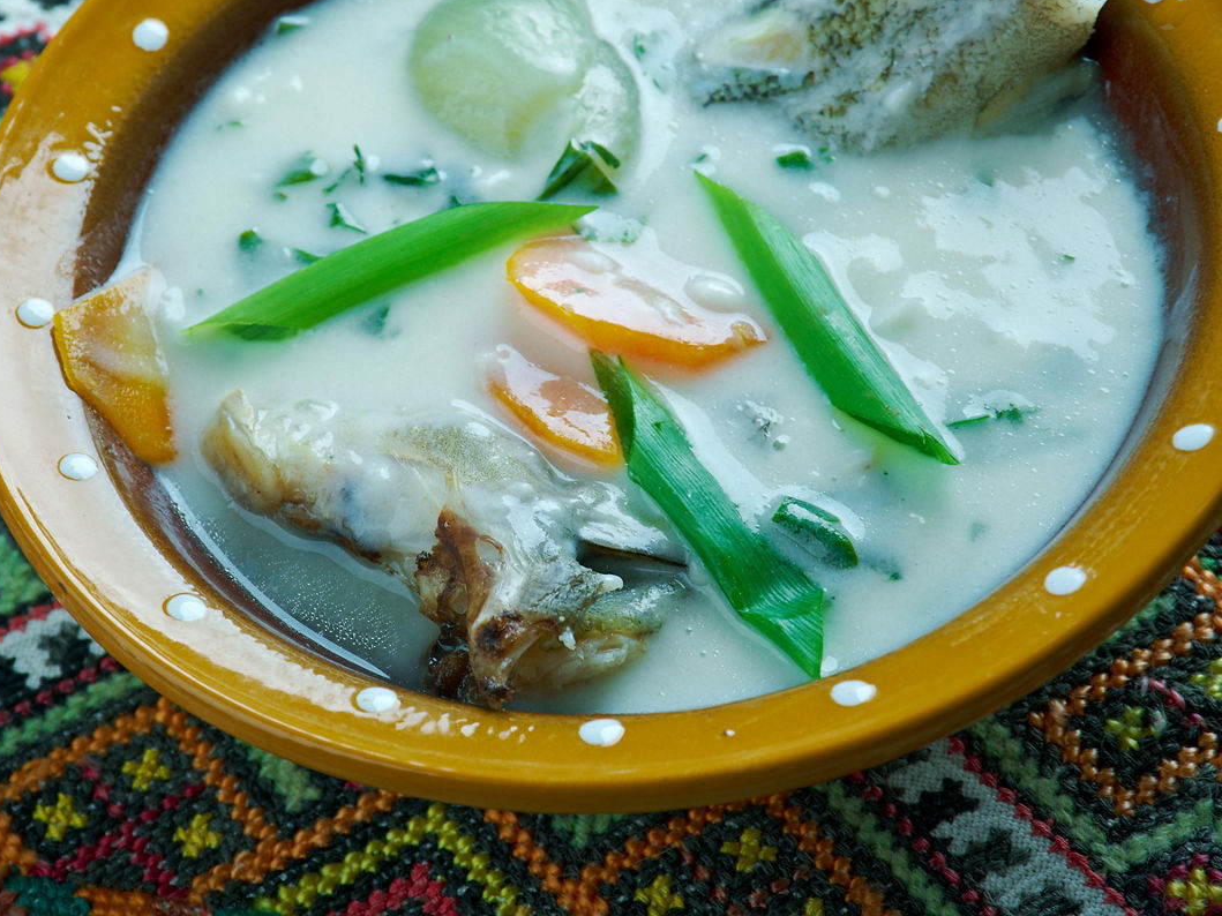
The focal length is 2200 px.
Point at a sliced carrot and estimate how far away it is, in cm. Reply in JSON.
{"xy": [630, 301], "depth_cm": 31.0}
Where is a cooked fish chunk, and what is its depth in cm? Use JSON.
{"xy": [456, 537], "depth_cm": 28.6}
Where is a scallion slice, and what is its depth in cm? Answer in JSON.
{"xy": [382, 264], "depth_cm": 31.5}
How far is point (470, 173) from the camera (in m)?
0.331
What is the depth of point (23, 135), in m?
0.323
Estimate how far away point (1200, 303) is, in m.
0.296
